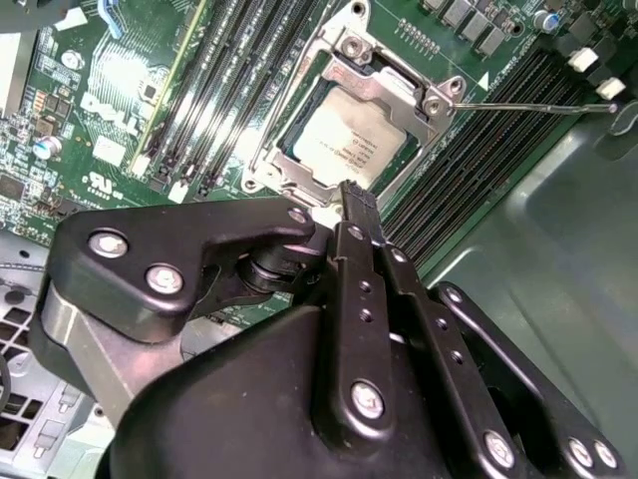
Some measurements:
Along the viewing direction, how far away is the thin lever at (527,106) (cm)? 18.1 cm.
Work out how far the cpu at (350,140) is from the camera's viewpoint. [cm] 18.5 cm.
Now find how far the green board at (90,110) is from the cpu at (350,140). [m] 0.121 m.
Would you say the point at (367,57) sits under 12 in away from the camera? Yes.
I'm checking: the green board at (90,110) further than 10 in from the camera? No.
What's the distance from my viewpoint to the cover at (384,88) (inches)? 6.5 in.
